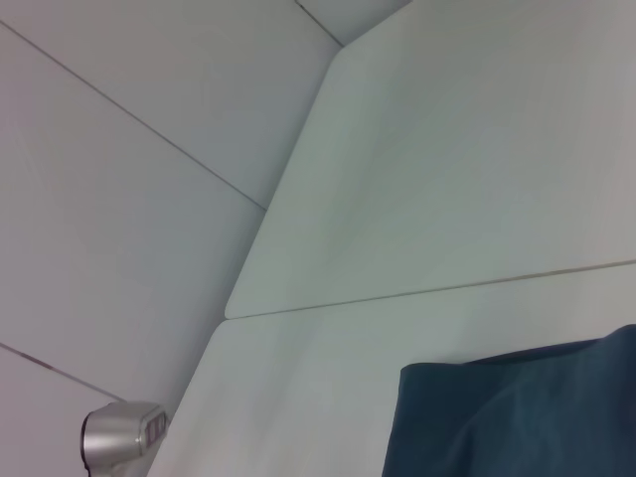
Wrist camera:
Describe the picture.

A tilted view of pale panels with thin seams, with dark blue fabric at the lower right and a shiny silver object at the lower left.

Compare the depth of the point at 518,417 and the spot at pixel 505,265; which is closer to the camera? Reply in plain English.

Closer: the point at 518,417

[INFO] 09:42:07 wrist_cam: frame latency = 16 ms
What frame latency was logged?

The logged frame latency was 16 ms.

What's the z-distance of the spot at pixel 4,432 from the camera? Reply in plain English.

Estimated at 80.1 cm.

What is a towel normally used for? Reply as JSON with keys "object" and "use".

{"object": "towel", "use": "drying things"}

Estimate depth: the spot at pixel 398,43. Reply in plain English.

The camera is 100.0 cm from the spot at pixel 398,43.

Find the depth of the spot at pixel 409,161. Reply in plain English.

Around 76.4 cm.

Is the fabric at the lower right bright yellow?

No, it's dark blue.

